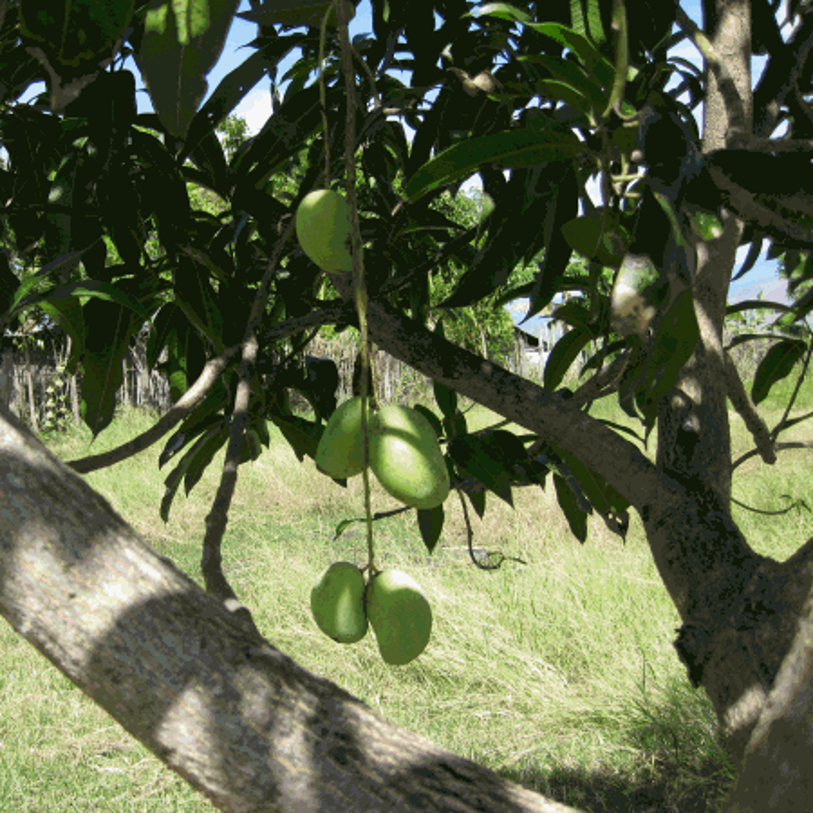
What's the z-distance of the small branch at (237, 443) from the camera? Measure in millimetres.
Roughly 1310 mm from the viewpoint.

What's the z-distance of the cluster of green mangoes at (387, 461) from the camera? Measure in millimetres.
Roughly 1100 mm from the viewpoint.

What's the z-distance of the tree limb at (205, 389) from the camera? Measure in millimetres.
Roughly 1425 mm from the viewpoint.

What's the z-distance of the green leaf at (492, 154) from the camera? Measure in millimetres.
Roughly 1178 mm from the viewpoint.

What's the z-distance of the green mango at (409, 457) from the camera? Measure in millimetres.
Roughly 1096 mm from the viewpoint.

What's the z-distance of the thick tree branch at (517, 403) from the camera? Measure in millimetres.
Roughly 1577 mm from the viewpoint.

